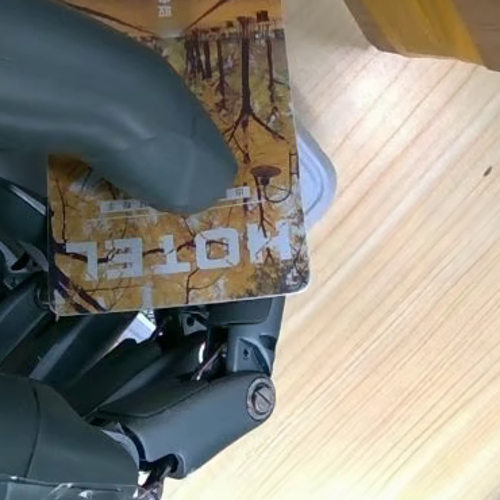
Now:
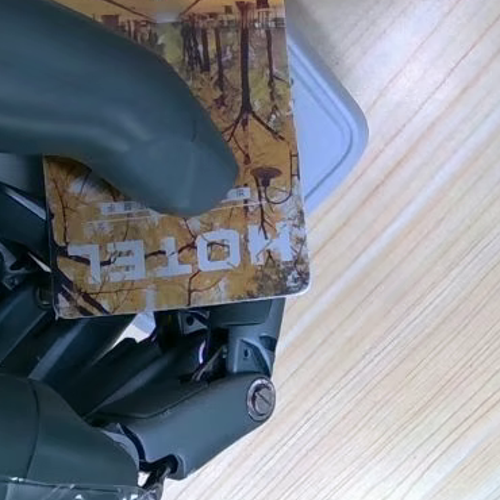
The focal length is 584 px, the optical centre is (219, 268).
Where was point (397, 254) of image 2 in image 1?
[363, 278]
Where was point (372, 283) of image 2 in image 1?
[340, 304]
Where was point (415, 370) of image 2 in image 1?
[380, 383]
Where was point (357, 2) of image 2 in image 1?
[325, 58]
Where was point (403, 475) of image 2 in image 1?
[370, 481]
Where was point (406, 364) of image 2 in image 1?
[371, 377]
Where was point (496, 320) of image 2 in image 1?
[452, 338]
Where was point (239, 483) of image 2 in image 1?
[220, 489]
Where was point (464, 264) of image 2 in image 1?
[422, 287]
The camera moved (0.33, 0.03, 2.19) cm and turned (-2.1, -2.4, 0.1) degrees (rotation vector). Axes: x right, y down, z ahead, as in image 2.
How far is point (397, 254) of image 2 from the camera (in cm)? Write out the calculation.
Match in image 1: (363, 278)
Lens distortion: small
Corrected for the turn = (363, 278) rotated by (2.1, 2.4, -0.1) degrees = (389, 256)
Disparity in x = 389 - 397 = -8 px, too small to triangulate
Depth by eye ~ 21.2 cm
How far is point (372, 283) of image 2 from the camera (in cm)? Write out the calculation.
Match in image 1: (340, 304)
Lens distortion: small
Corrected for the turn = (340, 304) rotated by (2.1, 2.4, -0.1) degrees = (366, 283)
Disparity in x = 366 - 372 = -6 px, too small to triangulate
Depth by eye ~ 21.3 cm
